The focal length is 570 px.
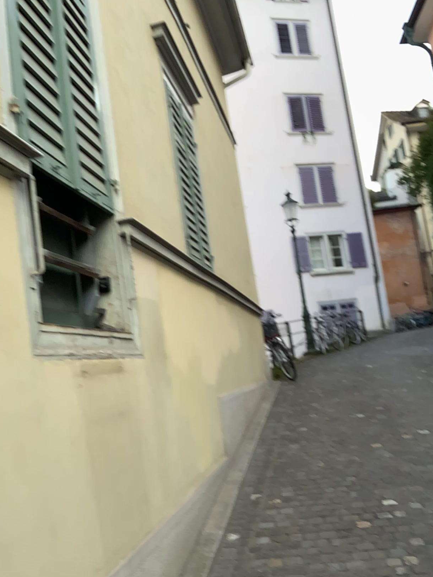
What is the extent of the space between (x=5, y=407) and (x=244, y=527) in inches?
92.5

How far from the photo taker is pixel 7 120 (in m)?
2.11

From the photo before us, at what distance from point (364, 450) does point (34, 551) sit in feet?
11.8

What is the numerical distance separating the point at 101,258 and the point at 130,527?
1.40 meters

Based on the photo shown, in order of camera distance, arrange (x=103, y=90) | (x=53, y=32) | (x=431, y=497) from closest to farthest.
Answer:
(x=53, y=32) < (x=103, y=90) < (x=431, y=497)

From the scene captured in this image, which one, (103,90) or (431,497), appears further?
(431,497)

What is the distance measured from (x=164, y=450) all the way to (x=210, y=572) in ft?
2.30

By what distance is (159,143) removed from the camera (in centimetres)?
445

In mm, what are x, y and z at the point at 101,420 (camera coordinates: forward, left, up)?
(2437, 496, -569)

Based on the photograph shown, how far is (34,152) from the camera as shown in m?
2.33

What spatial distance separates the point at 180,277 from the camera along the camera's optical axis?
4439 millimetres

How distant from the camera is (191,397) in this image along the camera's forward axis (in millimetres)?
4085

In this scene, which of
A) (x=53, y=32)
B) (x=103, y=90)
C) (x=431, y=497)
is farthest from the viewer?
(x=431, y=497)

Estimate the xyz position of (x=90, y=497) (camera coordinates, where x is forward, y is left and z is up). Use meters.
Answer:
(2.20, 0.49, -0.81)

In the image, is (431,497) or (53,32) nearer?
(53,32)

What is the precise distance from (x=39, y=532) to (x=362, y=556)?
6.41 ft

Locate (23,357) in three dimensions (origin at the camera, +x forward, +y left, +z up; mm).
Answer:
(1926, 654, -233)

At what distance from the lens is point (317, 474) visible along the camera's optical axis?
4.41 m

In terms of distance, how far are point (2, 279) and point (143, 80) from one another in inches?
114

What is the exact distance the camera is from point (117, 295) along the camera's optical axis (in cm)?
311

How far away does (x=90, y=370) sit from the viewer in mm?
2447

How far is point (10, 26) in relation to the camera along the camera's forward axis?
2.30 meters
